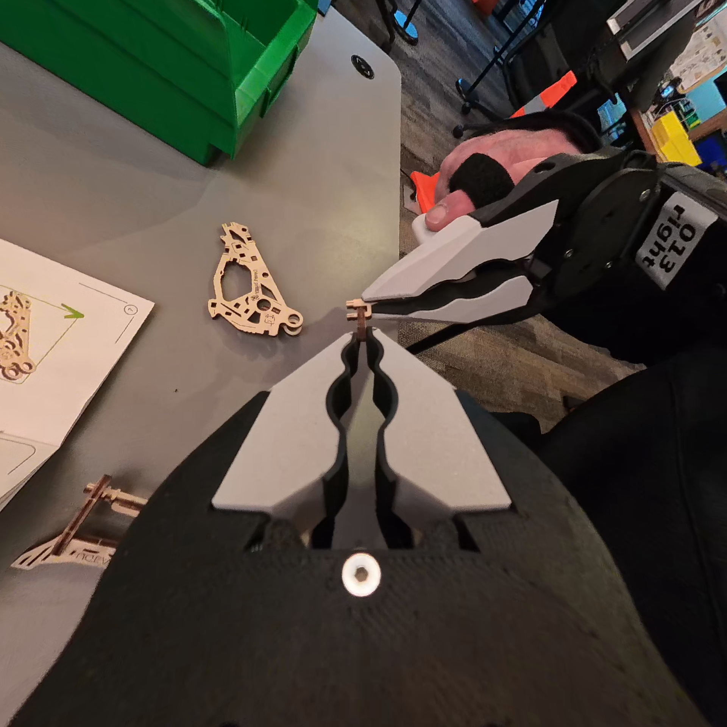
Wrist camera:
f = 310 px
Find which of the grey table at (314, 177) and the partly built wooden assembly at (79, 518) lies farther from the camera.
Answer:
grey table
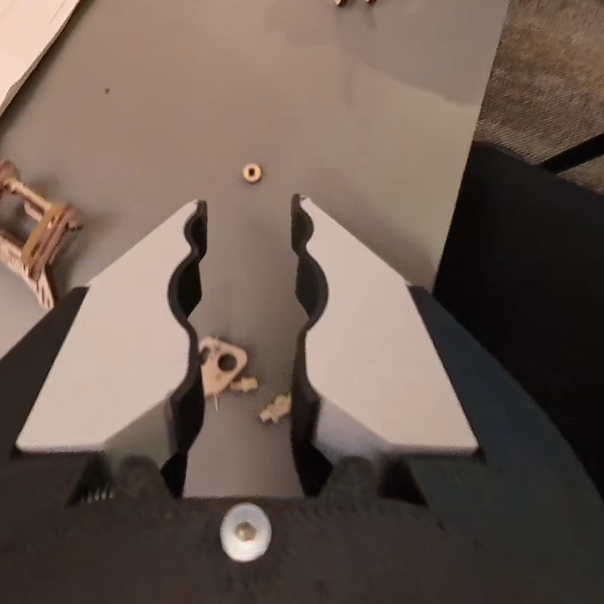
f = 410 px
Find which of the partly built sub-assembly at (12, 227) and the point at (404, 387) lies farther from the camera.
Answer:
partly built sub-assembly at (12, 227)
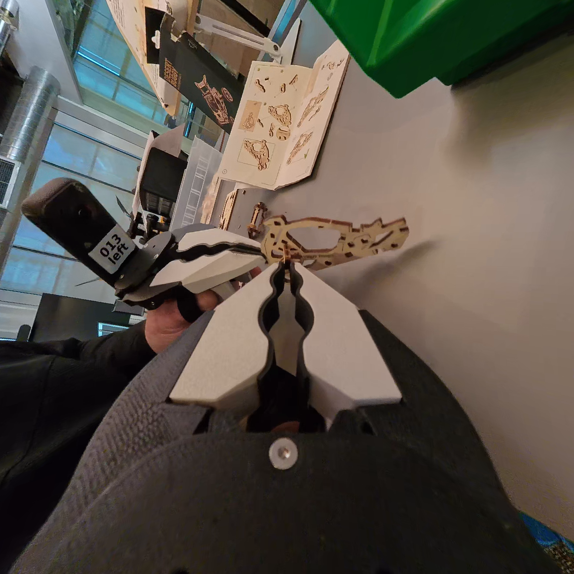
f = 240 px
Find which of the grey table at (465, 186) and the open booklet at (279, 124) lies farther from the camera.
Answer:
open booklet
